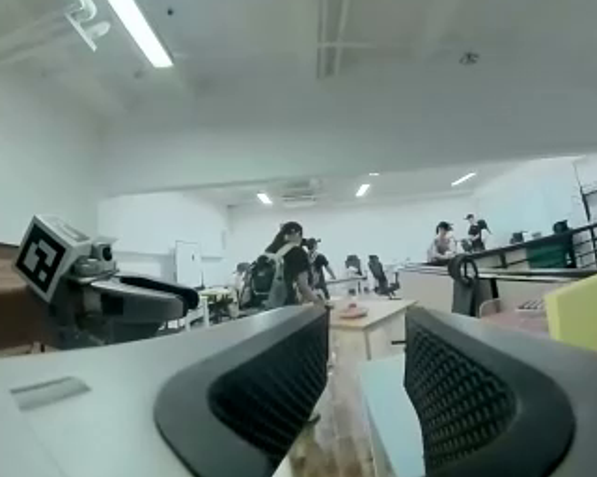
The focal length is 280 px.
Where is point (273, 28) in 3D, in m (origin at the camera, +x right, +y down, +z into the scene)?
(-0.352, -2.079, 2.374)

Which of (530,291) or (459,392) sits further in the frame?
(530,291)

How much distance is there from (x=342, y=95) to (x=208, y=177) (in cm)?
190.2

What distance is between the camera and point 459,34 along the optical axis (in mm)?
2272

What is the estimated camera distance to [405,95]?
3003 millimetres

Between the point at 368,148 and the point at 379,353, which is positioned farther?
the point at 368,148

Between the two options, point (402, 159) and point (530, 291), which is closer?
point (530, 291)

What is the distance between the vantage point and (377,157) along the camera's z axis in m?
3.08

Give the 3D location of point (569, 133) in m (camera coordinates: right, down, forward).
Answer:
(3.876, -1.349, 2.651)

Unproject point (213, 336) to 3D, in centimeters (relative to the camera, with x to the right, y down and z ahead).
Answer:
(-2.8, 3.2, 9.3)

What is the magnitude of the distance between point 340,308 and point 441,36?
3136 millimetres

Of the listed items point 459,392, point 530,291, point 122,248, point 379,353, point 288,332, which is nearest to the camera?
point 459,392

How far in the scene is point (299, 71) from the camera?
3.13m

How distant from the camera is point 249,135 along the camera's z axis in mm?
3237

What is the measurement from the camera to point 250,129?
3234 mm

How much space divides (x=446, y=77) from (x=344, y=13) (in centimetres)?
179.5

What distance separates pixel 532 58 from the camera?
2.46 meters

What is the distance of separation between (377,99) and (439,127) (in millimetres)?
864

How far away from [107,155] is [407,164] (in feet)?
12.73

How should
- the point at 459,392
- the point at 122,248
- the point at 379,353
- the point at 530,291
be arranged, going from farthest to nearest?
the point at 122,248 → the point at 379,353 → the point at 530,291 → the point at 459,392

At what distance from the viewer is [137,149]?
11.109 ft

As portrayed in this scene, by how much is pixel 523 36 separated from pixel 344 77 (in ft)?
7.91

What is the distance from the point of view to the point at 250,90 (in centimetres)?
323.9
